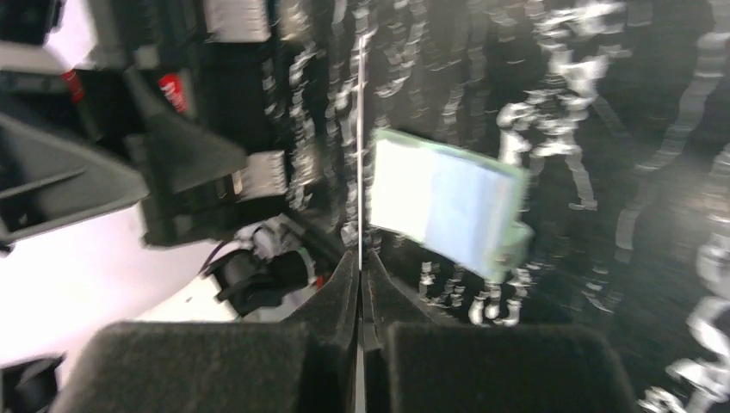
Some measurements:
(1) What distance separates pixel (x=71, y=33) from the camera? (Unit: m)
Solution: Around 0.51 m.
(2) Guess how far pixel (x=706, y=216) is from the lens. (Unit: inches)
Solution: 8 in or so.
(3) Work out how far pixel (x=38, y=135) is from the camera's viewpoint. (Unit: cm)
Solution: 19 cm.
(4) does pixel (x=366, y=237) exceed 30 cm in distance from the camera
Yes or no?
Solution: yes
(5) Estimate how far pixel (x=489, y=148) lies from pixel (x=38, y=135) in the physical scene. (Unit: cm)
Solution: Just about 28 cm.
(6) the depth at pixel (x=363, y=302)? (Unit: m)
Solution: Close to 0.09 m.
